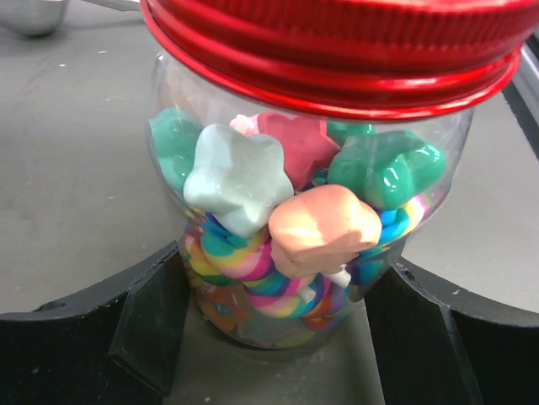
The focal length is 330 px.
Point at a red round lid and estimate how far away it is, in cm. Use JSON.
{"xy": [354, 59], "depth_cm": 4.6}
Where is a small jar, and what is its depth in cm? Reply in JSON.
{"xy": [257, 92], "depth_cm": 5.3}
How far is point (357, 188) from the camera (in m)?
0.07
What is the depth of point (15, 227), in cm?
15.3
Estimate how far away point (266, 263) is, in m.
0.07
